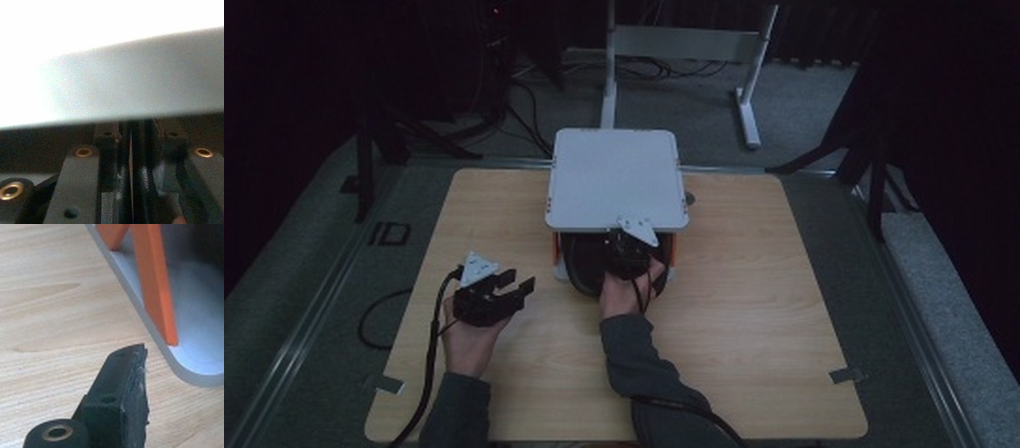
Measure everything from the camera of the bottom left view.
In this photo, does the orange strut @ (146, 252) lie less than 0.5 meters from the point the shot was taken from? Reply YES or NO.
YES

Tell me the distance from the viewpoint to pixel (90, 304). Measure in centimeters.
26.5 centimeters

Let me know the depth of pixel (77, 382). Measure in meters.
0.216 meters

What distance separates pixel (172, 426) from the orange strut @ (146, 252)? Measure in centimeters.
10.8 centimeters

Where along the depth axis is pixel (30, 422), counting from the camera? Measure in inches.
7.8 inches

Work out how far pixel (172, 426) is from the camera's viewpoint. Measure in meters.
0.193 meters

